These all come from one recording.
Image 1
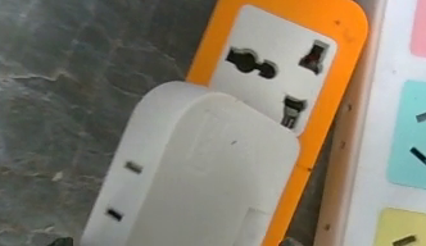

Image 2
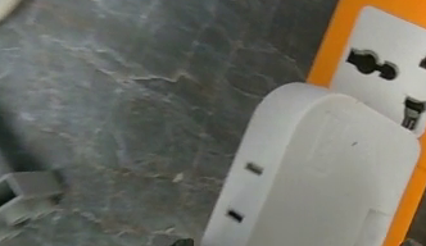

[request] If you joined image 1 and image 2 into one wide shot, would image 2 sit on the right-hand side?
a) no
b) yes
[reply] a
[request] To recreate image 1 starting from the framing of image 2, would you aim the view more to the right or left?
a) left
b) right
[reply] b
